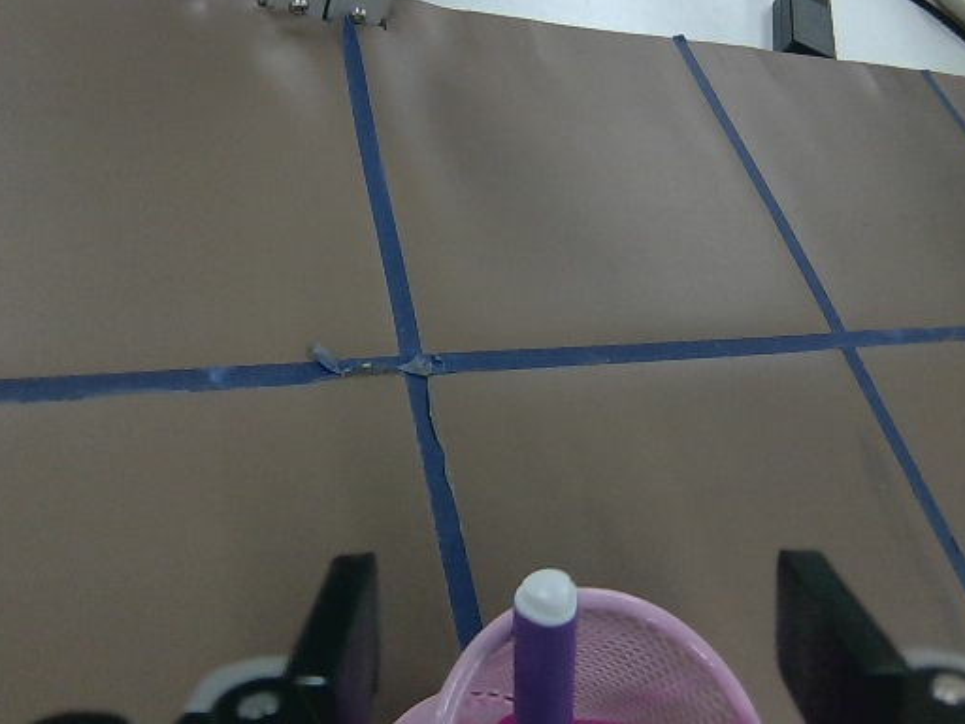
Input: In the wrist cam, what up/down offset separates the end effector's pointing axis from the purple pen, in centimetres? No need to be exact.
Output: Down by 2 centimetres
